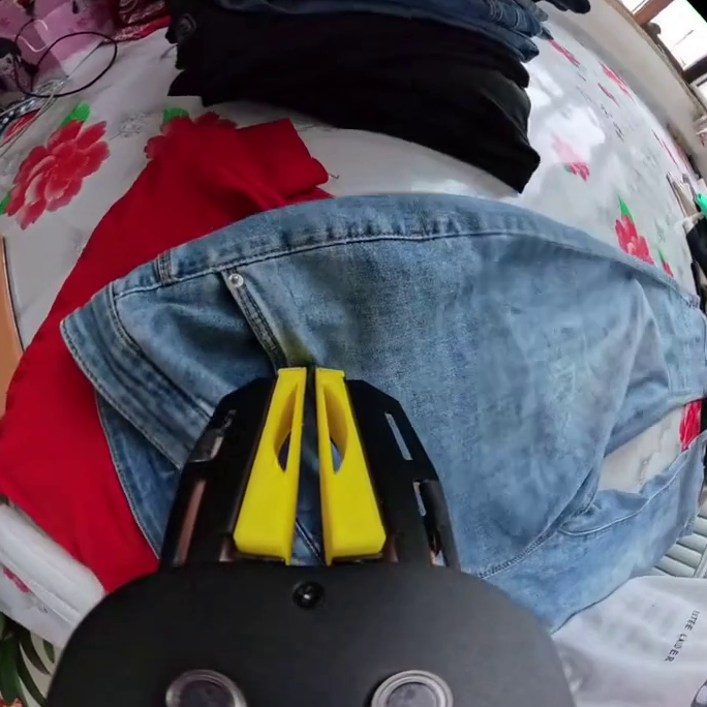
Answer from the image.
Pixel (513,179): less than 60 cm from camera? Answer yes or no. Answer: yes
Pixel (143,153): less than 10 cm from camera? Answer yes or no. Answer: no
Pixel (184,183): less than 40 cm from camera? Answer yes or no. Answer: yes
Pixel (151,196): less than 10 cm from camera? Answer yes or no. Answer: no
